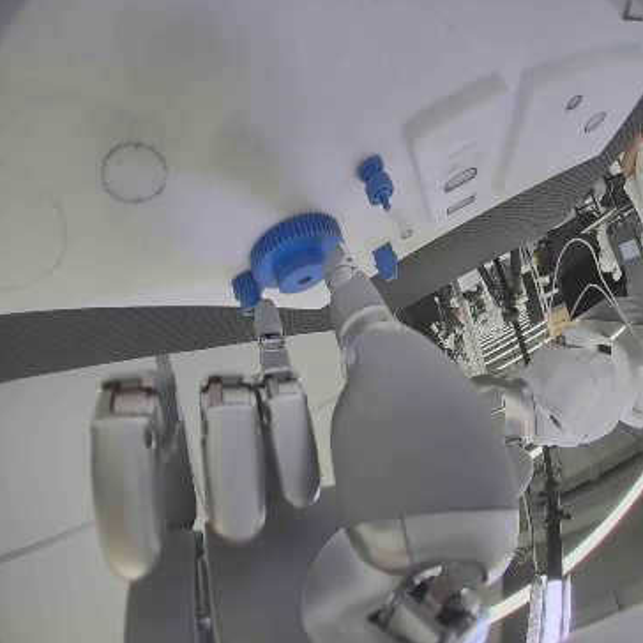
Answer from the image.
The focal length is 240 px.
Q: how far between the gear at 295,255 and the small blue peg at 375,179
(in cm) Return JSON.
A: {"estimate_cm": 5.8}
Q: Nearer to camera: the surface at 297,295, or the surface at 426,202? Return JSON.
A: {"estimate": "surface at 426,202"}
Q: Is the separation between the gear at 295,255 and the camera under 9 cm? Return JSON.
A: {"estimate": false}
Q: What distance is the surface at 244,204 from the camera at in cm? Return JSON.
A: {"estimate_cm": 10.7}
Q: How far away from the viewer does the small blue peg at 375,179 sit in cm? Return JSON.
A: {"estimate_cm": 11.0}
